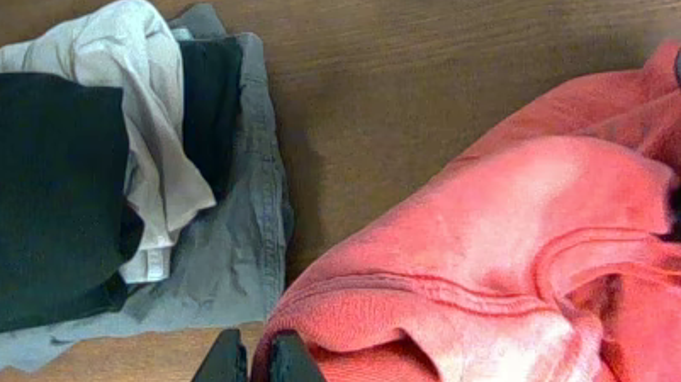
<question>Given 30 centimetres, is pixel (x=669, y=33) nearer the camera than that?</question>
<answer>no</answer>
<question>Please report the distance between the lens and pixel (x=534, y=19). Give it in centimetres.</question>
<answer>44.8 centimetres</answer>
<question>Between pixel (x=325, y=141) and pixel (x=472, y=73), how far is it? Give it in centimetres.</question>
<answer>12.7 centimetres</answer>
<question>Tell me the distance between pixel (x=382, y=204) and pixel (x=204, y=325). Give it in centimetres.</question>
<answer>16.1 centimetres</answer>
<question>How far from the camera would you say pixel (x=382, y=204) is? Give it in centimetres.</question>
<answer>43.2 centimetres</answer>
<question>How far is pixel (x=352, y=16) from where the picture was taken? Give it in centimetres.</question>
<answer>47.0 centimetres</answer>
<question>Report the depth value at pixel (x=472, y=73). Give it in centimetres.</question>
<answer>44.5 centimetres</answer>
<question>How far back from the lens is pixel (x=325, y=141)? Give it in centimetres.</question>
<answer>44.8 centimetres</answer>
